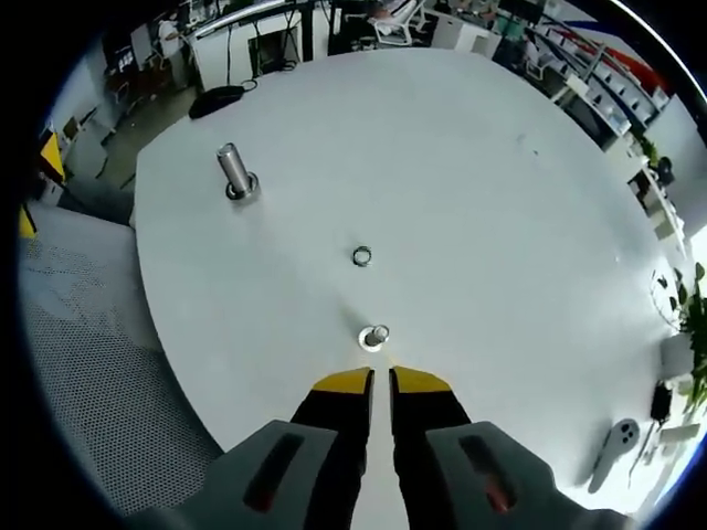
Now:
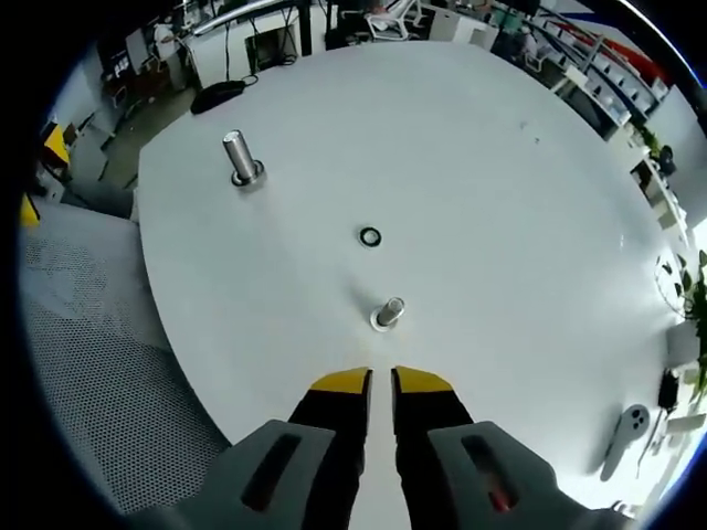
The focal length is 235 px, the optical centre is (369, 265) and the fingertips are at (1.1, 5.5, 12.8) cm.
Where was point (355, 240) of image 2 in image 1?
[347, 258]
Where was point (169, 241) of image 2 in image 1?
[164, 250]
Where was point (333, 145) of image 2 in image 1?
[328, 158]
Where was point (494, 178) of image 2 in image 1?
[490, 194]
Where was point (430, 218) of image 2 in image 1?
[423, 236]
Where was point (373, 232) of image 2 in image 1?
[365, 252]
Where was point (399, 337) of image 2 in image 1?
[387, 355]
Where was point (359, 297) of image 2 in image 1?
[348, 317]
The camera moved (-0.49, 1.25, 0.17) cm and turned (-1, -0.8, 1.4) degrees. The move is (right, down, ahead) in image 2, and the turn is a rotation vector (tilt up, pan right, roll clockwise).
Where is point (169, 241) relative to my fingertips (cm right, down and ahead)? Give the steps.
In image 1: (164, 250)
Lens distortion: too large to triangulate
Depth by eye ≈ 18.4 cm
Right of the camera ≈ -21.7 cm
Down from the camera ≈ -2.6 cm
Offset = (right, down, depth) - fingertips = (-21.7, -2.6, 18.4) - (1.1, 5.5, 12.8) = (-22.8, -8.1, 5.6) cm
Between the fingers? no
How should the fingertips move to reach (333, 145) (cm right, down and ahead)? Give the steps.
In image 1: (328, 158)
Lens distortion: small
With the camera's turn undone = (328, 158) rotated by (1, 0.8, -1.4) degrees = (328, 154)
Shift in y = 154 - 145 = 9 px, too small to triangulate
Depth by eye ≈ 23.8 cm
Right of the camera ≈ -4.1 cm
Down from the camera ≈ -13.6 cm
Offset = (right, down, depth) - fingertips = (-4.1, -13.6, 23.8) - (1.1, 5.5, 12.8) = (-5.2, -19.1, 11.0) cm
Between the fingers? no
